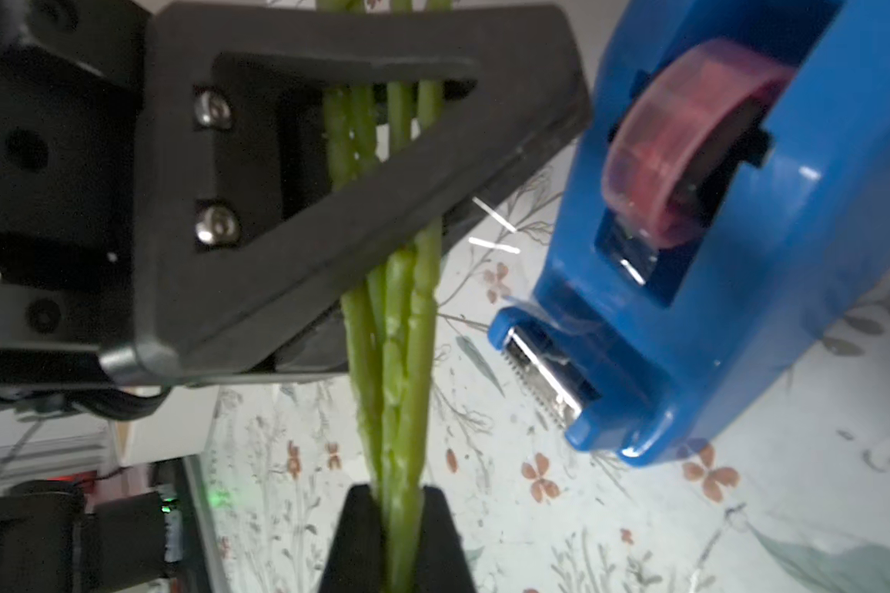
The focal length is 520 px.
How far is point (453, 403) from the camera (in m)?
0.206
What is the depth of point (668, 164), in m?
0.094
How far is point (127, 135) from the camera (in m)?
0.098
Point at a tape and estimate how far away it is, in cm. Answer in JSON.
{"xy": [849, 267], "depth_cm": 9.7}
